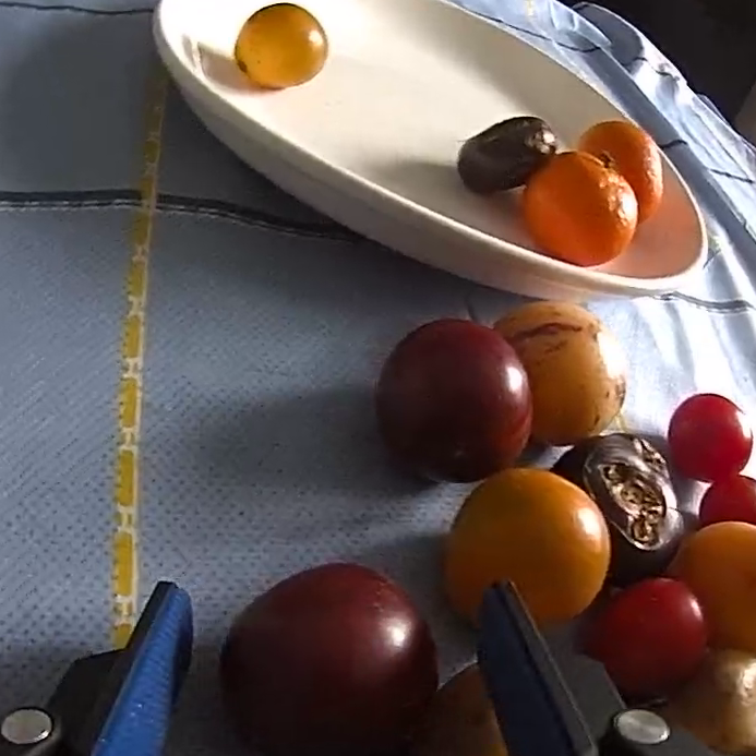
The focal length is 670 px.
> Looking at the picture, what's the actual width of the dark round fruit at column 453, row 391?
1.5 inches
> Depth to the large orange at column 751, row 583, please.
5.7 inches
> Measure how far the dark round fruit at column 453, row 391 and the large orange at column 751, row 583 are from each other.
3.7 inches
